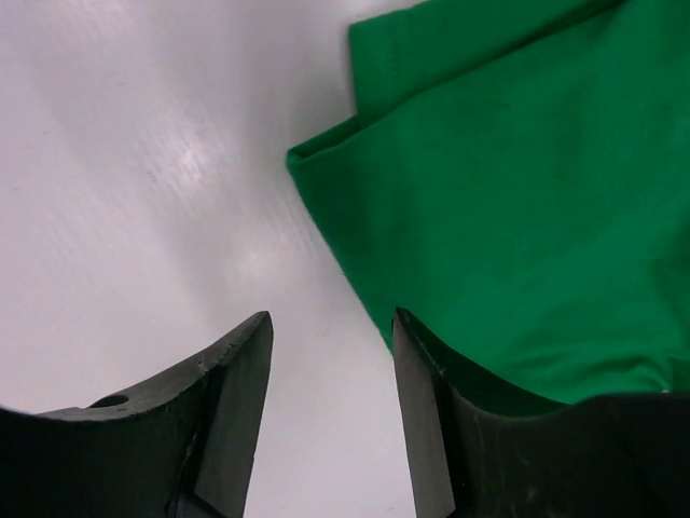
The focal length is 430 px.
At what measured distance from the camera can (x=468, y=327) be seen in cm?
21.0

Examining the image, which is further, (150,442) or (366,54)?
(366,54)

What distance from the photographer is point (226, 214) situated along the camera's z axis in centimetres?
18.5

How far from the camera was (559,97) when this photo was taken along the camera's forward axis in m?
0.15

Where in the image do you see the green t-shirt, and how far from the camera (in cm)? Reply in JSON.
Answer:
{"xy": [518, 194], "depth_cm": 16.9}

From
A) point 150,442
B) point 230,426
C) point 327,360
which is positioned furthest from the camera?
point 327,360

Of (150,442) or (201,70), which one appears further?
(201,70)

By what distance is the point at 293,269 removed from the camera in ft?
0.67

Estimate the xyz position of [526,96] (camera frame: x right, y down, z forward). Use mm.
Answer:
(62, -57, 147)

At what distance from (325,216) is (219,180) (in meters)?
0.05

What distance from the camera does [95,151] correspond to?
0.533ft

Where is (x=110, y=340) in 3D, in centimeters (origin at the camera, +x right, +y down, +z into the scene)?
(-12.0, 4.0, 21.5)

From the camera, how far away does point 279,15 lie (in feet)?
0.48

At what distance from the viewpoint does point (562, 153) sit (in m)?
0.16

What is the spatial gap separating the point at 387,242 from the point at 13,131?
0.482ft

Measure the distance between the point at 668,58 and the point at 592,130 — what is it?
0.03 meters

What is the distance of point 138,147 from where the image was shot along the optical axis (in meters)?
0.16

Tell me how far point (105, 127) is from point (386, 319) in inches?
5.59
